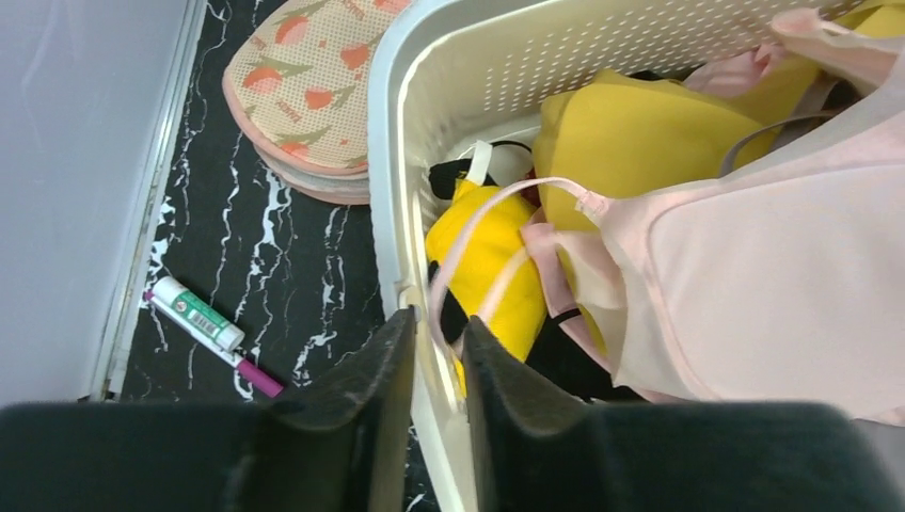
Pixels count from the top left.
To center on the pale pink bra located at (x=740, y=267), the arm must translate right.
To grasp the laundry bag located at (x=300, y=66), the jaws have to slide left.
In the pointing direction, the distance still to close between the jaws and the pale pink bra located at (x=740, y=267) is 1.4 inches.
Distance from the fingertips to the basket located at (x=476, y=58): 5.7 inches.
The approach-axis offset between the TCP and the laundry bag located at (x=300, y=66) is 10.4 inches.
